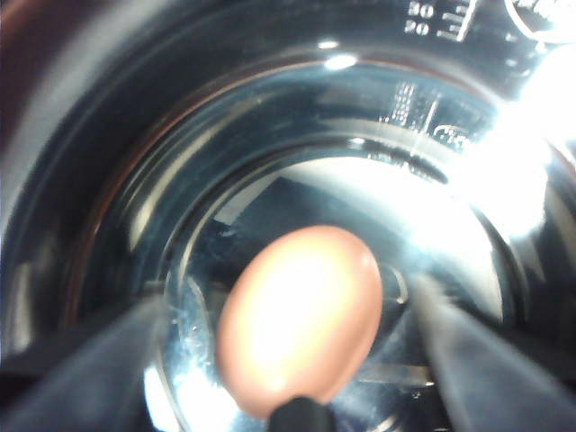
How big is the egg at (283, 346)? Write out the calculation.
Physical span ≈ 5.4 cm
Endpoints: (241, 409), (356, 237)
Span in the image = √((356 − 241)² + (409 − 237)²) = 207 px
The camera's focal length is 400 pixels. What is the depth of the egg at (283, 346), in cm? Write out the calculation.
Depth = focal length × physical span / span in the image = 400 × 5.4 / 207 = 10.4 cm
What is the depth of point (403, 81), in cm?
13.9
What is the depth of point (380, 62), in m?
0.136
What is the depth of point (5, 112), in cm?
10.7
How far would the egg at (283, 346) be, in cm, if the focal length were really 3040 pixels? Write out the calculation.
Depth = focal length × physical span / span in the image = 3040 × 5.4 / 207 = 79.3 cm
